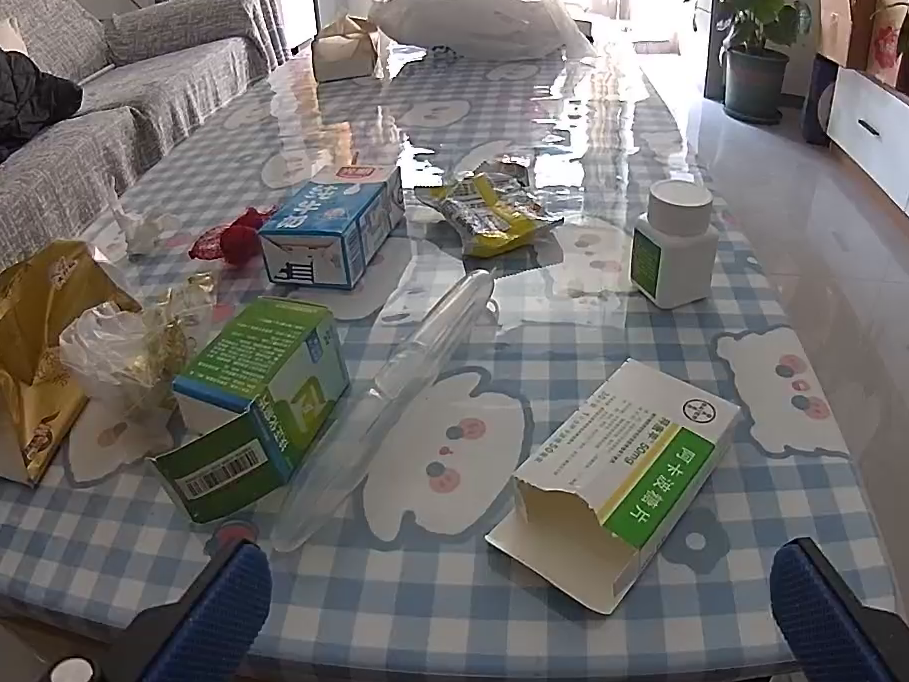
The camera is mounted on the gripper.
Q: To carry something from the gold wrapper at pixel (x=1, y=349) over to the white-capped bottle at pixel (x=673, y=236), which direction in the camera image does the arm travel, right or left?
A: right
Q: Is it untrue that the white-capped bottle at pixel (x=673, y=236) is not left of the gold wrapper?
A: no
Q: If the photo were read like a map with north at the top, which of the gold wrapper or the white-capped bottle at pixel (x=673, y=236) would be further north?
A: the white-capped bottle
